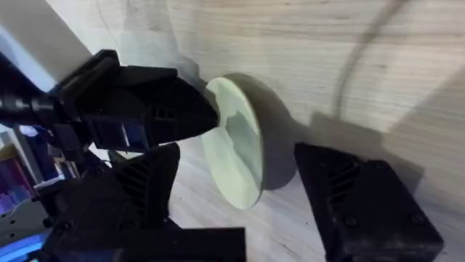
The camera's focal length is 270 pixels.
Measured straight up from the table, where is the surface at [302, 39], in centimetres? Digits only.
0.0

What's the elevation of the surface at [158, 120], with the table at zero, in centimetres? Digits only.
6.5

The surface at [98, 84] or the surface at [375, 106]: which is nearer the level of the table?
surface at [375, 106]

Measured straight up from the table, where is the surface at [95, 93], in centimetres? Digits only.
9.1

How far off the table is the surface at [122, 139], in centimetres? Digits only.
8.9

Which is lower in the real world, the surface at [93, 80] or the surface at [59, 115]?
surface at [93, 80]

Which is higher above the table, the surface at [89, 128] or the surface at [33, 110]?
surface at [33, 110]

